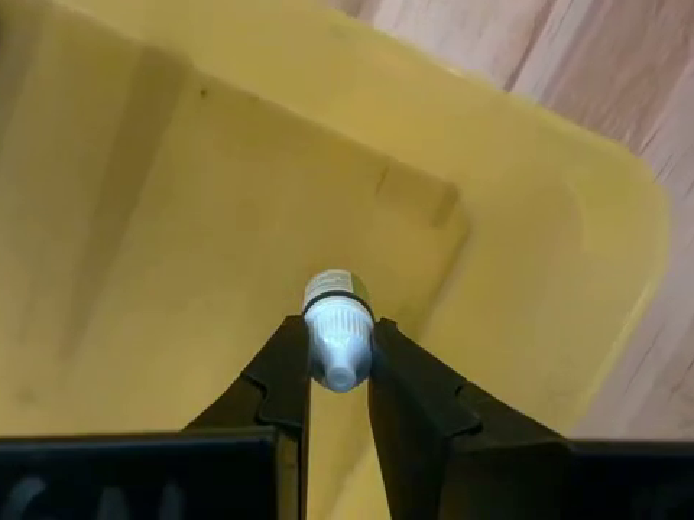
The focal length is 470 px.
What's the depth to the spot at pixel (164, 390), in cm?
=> Close to 15.2 cm.
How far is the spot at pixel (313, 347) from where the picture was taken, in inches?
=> Depth: 3.5 in.
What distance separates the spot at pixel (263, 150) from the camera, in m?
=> I'd estimate 0.142 m.
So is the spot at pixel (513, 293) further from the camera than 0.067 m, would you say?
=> Yes.
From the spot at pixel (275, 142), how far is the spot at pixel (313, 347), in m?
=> I'd say 0.076 m.
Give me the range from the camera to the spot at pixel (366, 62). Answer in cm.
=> It's roughly 14.0 cm from the lens.
